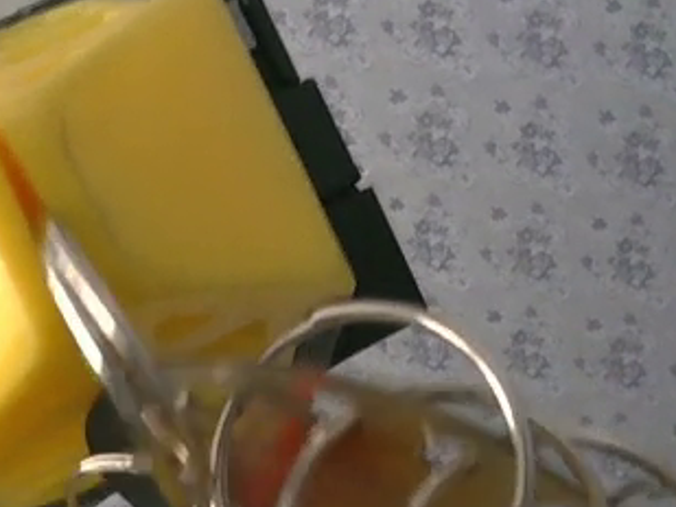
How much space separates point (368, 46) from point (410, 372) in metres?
0.275

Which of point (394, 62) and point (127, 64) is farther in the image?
point (394, 62)

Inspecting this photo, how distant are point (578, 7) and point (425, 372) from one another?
12.67 inches

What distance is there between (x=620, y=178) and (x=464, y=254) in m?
0.143

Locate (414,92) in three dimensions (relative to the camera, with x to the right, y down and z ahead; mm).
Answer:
(60, -130, 731)

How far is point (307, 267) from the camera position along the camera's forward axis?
0.077 m

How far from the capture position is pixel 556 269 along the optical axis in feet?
2.503

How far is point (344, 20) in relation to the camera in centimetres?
71.7

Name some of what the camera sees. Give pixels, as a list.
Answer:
- keyring (95, 322)

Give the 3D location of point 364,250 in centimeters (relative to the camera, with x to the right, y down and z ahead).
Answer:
(0.4, 0.0, 14.1)

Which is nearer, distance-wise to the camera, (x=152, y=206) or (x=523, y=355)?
(x=152, y=206)

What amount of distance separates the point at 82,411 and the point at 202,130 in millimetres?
25

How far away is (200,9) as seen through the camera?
7.7 centimetres

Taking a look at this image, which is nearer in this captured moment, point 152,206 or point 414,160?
point 152,206

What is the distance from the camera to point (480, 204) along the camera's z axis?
0.748 meters

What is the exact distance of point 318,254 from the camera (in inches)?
3.12

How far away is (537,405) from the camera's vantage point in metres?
0.774

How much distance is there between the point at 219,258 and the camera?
0.219 feet
